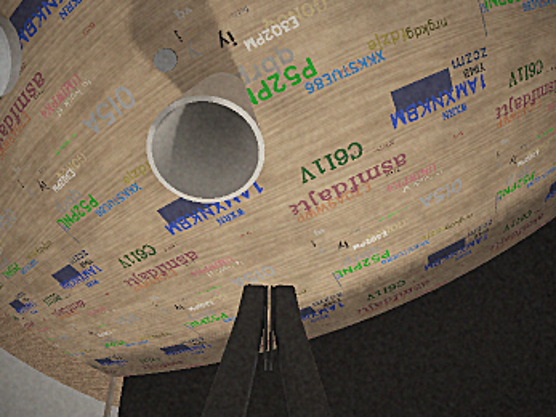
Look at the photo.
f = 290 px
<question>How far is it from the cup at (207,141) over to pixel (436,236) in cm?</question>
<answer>33.9 cm</answer>
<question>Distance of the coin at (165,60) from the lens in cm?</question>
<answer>20.4 cm</answer>
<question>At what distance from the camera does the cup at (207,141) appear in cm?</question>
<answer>21.1 cm</answer>
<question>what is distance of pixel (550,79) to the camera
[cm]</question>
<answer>22.2 cm</answer>
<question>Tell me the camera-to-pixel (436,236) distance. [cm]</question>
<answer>37.1 cm</answer>
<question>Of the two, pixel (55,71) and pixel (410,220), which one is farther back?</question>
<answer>pixel (410,220)</answer>
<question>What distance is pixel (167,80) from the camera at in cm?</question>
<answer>21.7 cm</answer>
